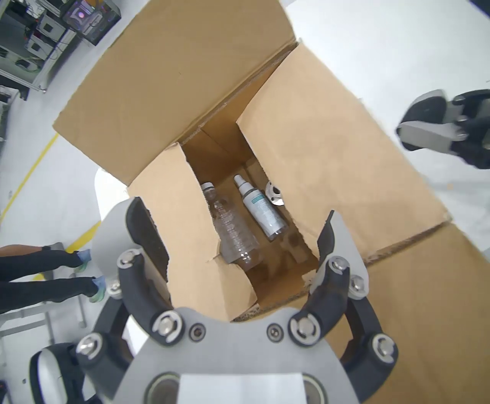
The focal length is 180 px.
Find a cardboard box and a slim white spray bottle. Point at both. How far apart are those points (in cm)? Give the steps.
Cardboard box: at (165, 77), depth ≈ 20.2 cm
Slim white spray bottle: at (260, 208), depth ≈ 30.1 cm
Gap across the image ≈ 19.4 cm
Depth gap = 30.1 − 20.2 = 9.9 cm
Distance = √(gap across the image² + depth gap²) = √(19.4² + 9.9²) = 21.8 cm
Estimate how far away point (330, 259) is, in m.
0.085
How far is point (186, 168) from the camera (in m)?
0.236
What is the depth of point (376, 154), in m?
0.163
